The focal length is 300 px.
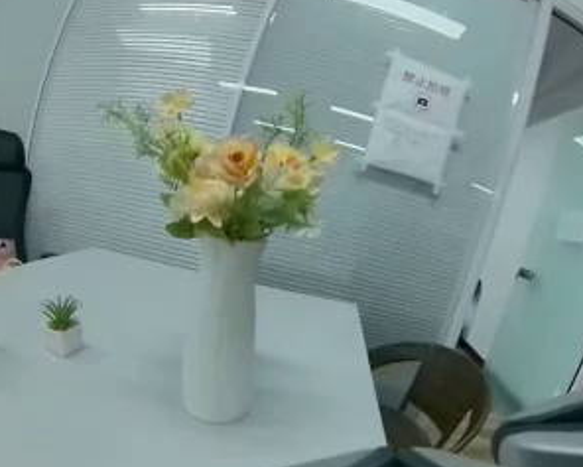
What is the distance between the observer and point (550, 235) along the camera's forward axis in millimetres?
1573

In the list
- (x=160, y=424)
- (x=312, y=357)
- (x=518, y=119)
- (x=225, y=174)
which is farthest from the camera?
(x=518, y=119)

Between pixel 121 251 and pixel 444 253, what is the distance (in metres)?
1.36

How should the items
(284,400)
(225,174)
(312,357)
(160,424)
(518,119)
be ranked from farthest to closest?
(518,119) > (312,357) > (284,400) > (160,424) > (225,174)

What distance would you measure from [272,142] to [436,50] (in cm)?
119.9

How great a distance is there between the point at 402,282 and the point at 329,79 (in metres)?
0.85

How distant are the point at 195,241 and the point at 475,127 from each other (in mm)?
1205

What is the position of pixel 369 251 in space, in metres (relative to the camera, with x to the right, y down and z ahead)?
(0.298, 0.064, 1.141)

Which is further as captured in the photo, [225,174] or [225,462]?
[225,462]

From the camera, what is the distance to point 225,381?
344mm

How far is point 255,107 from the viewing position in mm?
1190

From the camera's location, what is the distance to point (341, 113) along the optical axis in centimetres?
113.8

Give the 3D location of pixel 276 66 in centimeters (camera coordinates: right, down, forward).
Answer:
(-8.5, -65.0, 116.8)

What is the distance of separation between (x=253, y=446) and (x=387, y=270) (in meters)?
0.93

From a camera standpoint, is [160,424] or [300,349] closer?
[160,424]

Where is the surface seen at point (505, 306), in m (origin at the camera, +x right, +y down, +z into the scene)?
(1.677, 0.536, 1.891)

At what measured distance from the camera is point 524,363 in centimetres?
146.2

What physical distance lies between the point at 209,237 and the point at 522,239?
2427 mm

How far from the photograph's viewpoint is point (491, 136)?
40.82 inches

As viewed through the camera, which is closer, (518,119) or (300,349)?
(300,349)

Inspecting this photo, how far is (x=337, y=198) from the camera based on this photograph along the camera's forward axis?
115.6cm

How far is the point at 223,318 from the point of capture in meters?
0.34

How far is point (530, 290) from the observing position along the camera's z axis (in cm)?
162.6
